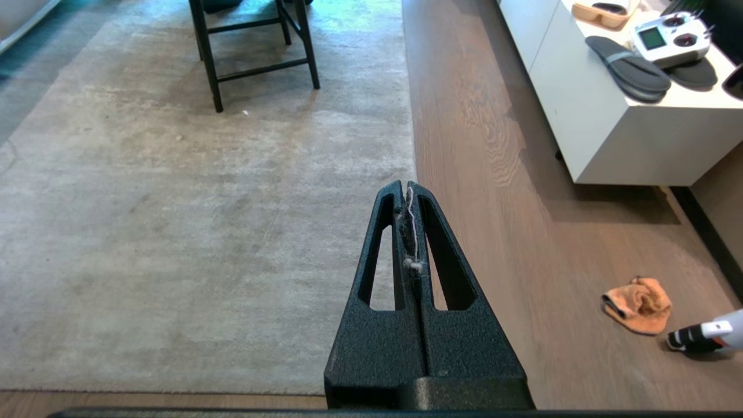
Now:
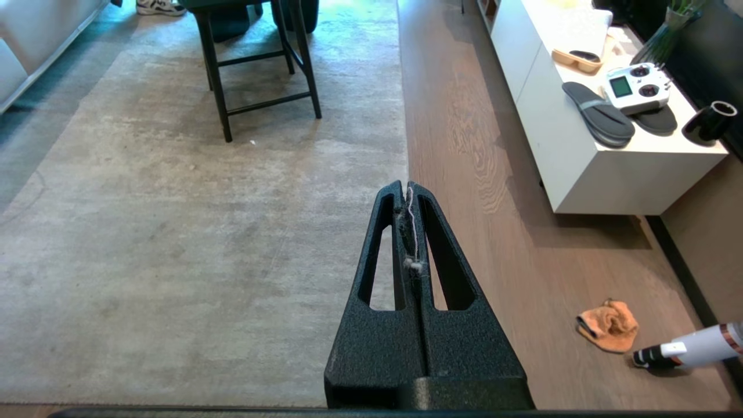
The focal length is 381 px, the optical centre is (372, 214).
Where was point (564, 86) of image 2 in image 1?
[587, 40]
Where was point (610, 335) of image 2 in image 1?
[640, 316]
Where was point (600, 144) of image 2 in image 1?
[631, 99]
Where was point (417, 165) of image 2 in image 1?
[422, 138]
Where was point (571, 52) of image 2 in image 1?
[594, 5]
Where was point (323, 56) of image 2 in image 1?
[322, 27]
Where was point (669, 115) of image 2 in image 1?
[708, 68]
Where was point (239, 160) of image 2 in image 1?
[230, 131]
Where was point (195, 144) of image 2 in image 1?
[183, 114]
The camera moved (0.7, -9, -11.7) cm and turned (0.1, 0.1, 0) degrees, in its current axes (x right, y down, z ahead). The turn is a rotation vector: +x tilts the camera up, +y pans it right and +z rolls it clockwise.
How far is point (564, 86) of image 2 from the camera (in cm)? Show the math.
Same point in image 1: (587, 40)
Lens distortion: small
Without the rotation = (587, 40) rotated by (-0.1, -0.1, 0) degrees = (586, 41)
Disparity in y = 41 - 86 = -45 px
Pixels from centre = 41 - 214 = -173 px
Depth = (focal length * move down - pixels from centre * move ahead) / disparity = (381 * (-9) - (-173) * (-11.7)) / (-45) = (-3429 - 2024.1) / (-45) = -5453.1 / (-45) = 121.2 cm
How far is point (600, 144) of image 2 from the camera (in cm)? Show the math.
Same point in image 1: (631, 99)
Lens distortion: small
Without the rotation = (631, 99) rotated by (-0.1, -0.1, 0) degrees = (630, 100)
Disparity in y = 100 - 144 = -44 px
Pixels from centre = 100 - 214 = -114 px
Depth = (focal length * move down - pixels from centre * move ahead) / disparity = (381 * (-9) - (-114) * (-11.7)) / (-44) = (-3429 - 1333.8) / (-44) = -4762.8 / (-44) = 108.2 cm
